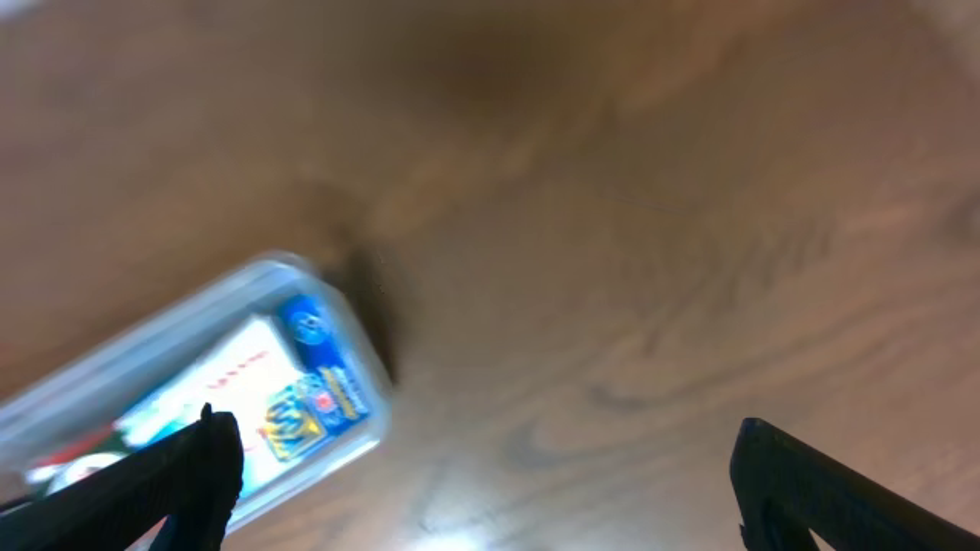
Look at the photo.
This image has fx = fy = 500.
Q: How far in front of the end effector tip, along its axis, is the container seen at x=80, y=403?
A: 7.9in
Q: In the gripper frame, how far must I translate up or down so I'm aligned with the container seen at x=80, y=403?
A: down: 6.0in
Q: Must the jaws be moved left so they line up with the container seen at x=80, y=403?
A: yes
